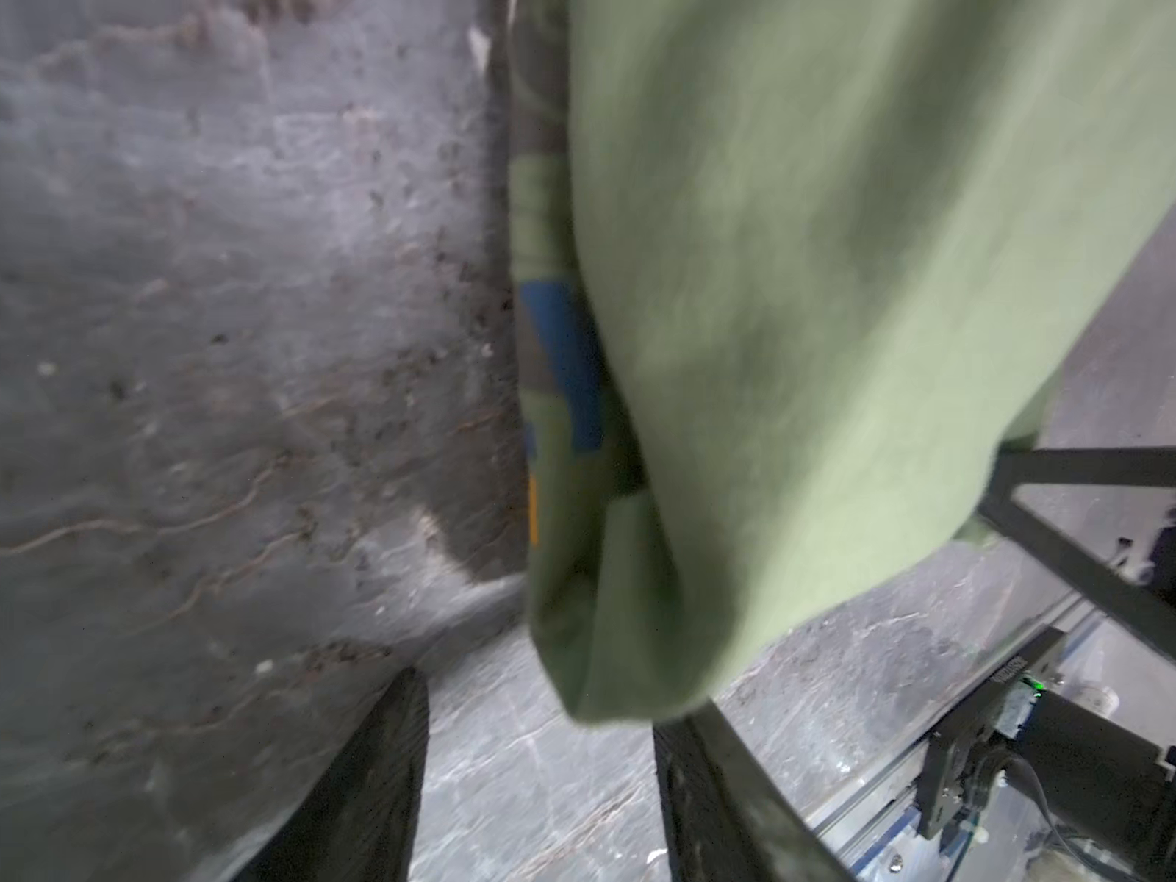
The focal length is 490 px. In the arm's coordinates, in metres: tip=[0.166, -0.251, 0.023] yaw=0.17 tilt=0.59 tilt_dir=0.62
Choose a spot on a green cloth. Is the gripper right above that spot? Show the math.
Green cloth: at (838, 206)
Where the gripper would land: (500, 661)
Error right in the picture ≈ 0.027 m
Error up in the picture ≈ 0.083 m
Picture right, in the arm's axes = (cos(yaw), sin(yaw)) = (cos(0.17), sin(0.17)) = (0.986, 0.169)
Picture up, in the arm's axes = (-sin(yaw), cos(yaw)) = (-0.169, 0.986)
Move = error right · picture right + error up · picture up = 0.027 · (0.986, 0.169) + 0.083 · (-0.169, 0.986) = (0.013, 0.086) m
New position = tip + move = (0.166, -0.251) + (0.013, 0.086) = (0.179, -0.165) m
Distance to move = √(0.013² + 0.086²) = 0.087 m
Lined up (within 0.02 m)? 0.087 ≥ 0.02, so no
